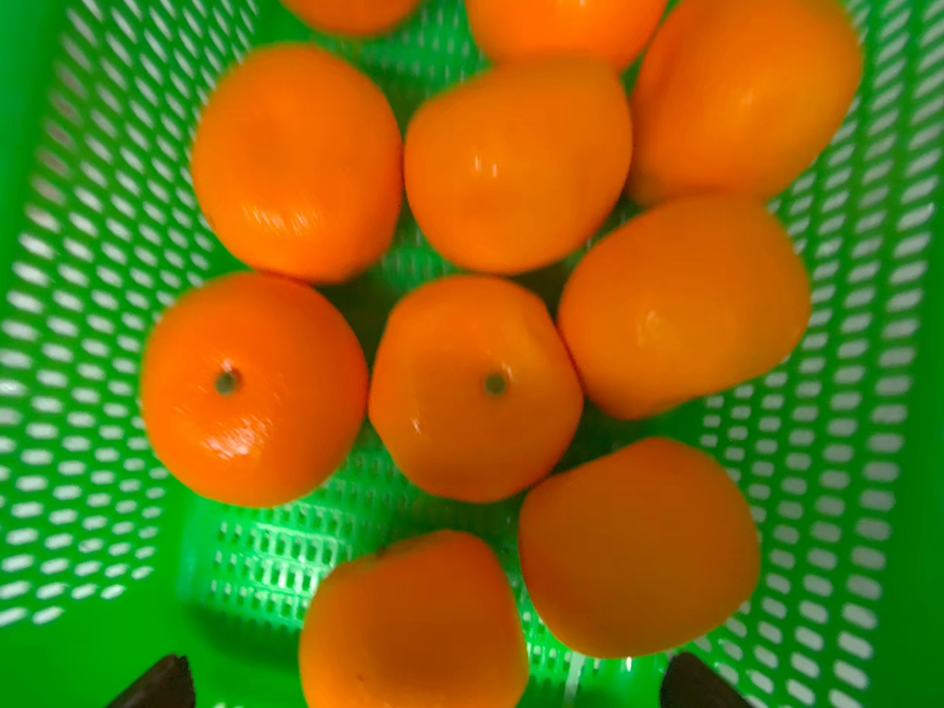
depth of the green tray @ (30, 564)
Answer in cm.
Around 14.2 centimeters.
depth of the orange @ (414, 670)
Answer in cm.
Around 13.7 centimeters.
Is the green tray right of the gripper or left of it?
Left.
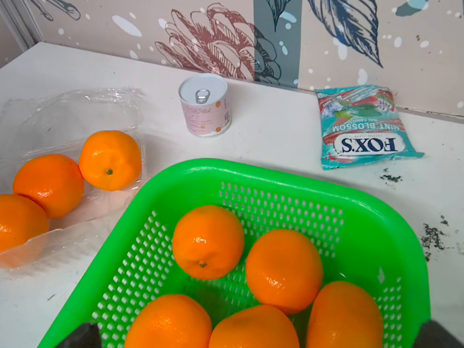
depth of the can @ (201, 91)
Answer in cm.
Around 48.2 centimeters.
depth of the crinkled candy bag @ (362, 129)
Answer in cm.
Around 45.8 centimeters.
Is the green perforated tray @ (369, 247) right of the gripper or left of it?
Right.
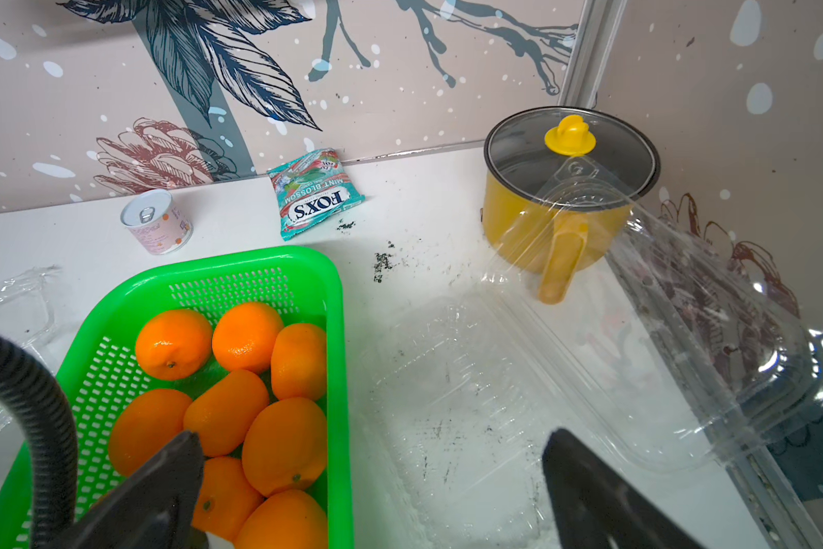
depth of the orange @ (284, 452)
Answer in cm.
Around 27.9 centimeters.
depth of the container @ (545, 135)
Answer in cm.
Around 38.5 centimeters.
Is the container @ (545, 135) right of the gripper or left of it?
Right.
